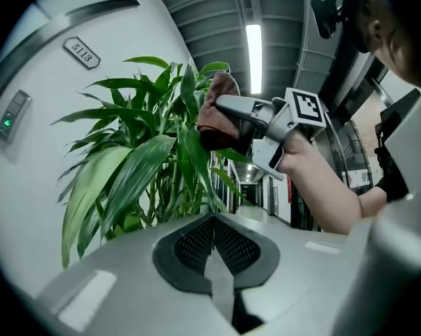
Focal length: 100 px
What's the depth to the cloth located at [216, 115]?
17.4 centimeters
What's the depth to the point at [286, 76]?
128.9 centimeters
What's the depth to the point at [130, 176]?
10.9 centimeters
